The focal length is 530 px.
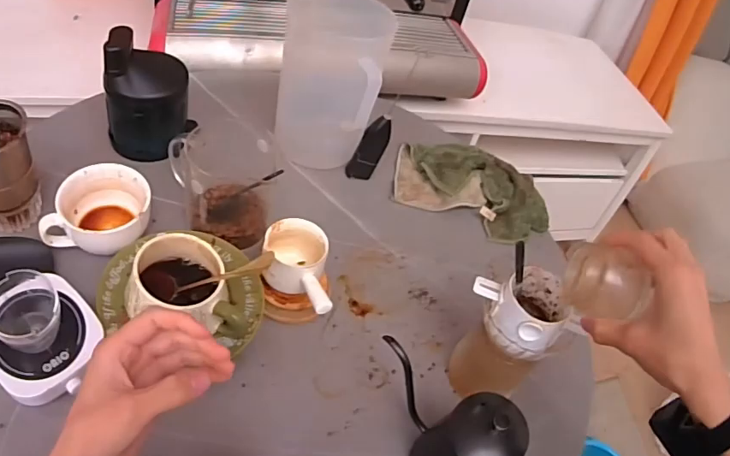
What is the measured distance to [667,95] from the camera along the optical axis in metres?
1.663

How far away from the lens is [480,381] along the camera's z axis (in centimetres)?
50.4

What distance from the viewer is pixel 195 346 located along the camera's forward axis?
343mm

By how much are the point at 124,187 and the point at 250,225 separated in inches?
5.84

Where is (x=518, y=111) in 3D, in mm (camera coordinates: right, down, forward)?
(344, -250, 1117)

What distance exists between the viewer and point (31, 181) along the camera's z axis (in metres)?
0.486

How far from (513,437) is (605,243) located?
0.171 metres

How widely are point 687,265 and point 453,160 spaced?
418 mm

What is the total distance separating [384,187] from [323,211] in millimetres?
98

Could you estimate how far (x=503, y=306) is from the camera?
439 mm

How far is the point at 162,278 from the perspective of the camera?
0.490 meters

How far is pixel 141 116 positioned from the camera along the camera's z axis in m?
0.585

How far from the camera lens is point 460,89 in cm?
96.8

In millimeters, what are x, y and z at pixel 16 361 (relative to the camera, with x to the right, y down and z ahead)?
(-304, 128, 384)

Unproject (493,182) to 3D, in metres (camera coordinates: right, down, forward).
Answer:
(0.179, -0.060, 0.715)

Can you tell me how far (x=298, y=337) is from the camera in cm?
51.9
